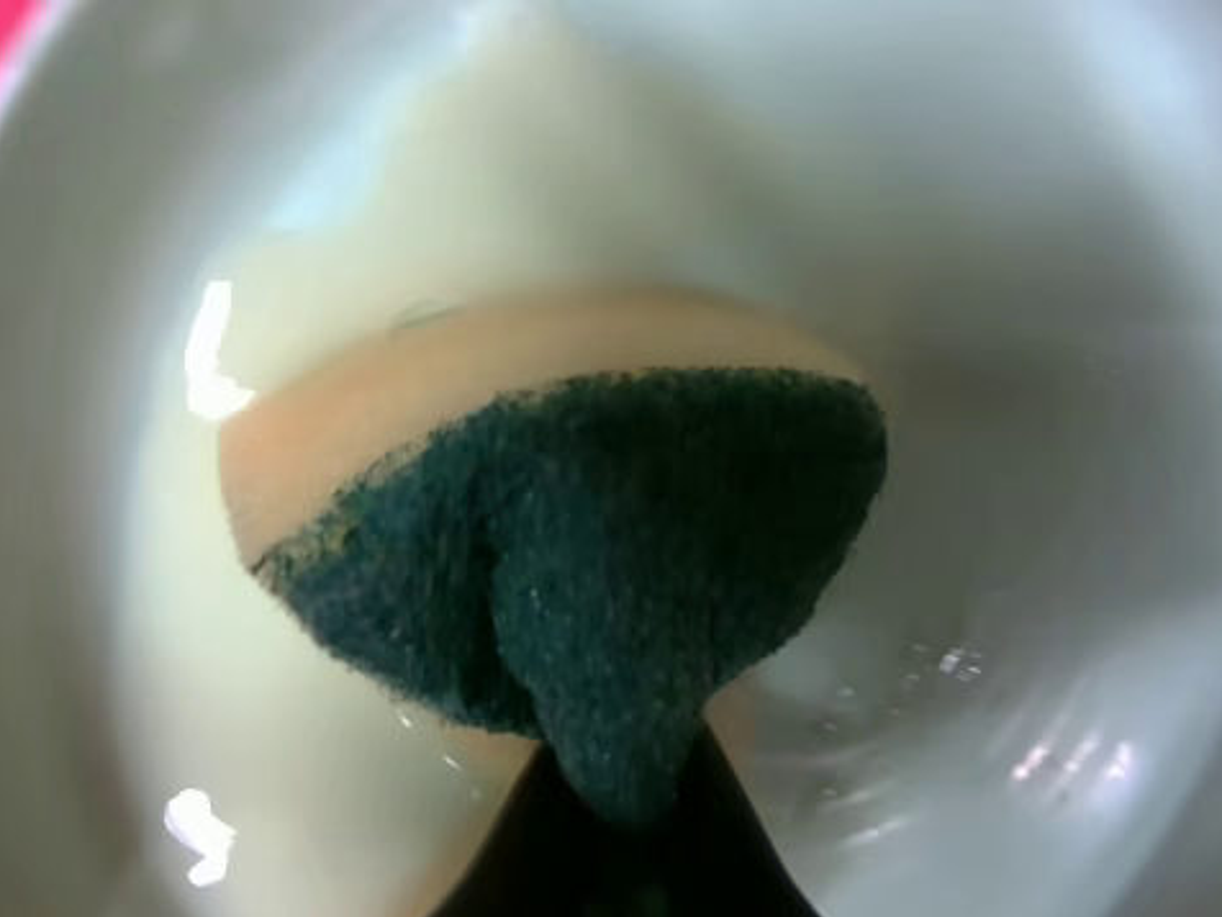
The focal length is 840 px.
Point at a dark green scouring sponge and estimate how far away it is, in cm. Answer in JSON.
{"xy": [576, 553], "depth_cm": 7.7}
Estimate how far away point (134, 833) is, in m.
0.093
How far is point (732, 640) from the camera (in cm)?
8.3
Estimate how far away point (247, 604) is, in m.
0.091
